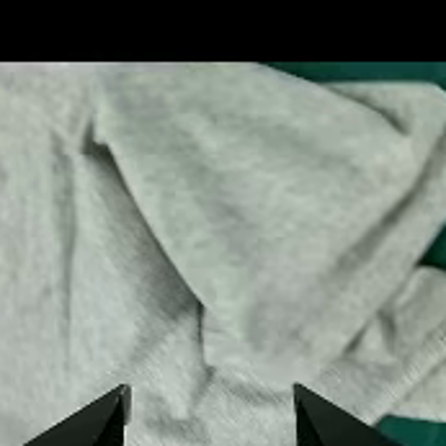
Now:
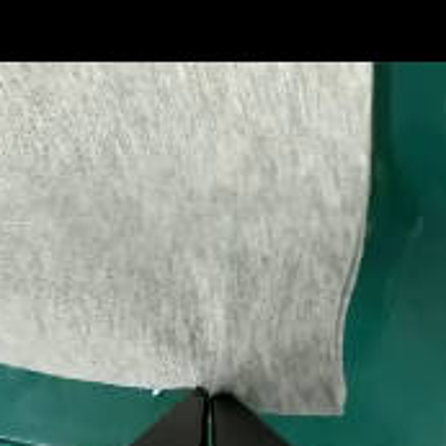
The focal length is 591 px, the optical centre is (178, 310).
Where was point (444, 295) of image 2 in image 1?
out of view
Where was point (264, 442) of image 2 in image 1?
on the gripper
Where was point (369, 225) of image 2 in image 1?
out of view
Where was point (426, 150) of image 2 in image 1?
out of view
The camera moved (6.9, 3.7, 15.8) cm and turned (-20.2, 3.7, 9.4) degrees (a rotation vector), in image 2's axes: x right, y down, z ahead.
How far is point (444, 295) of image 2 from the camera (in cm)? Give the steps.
Same point in image 1: out of view, so can't triangulate
Depth ≈ 19.1 cm
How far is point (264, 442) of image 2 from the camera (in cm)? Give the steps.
Same point in image 1: it moves with the camera, so can't triangulate
Depth ≈ 12.6 cm
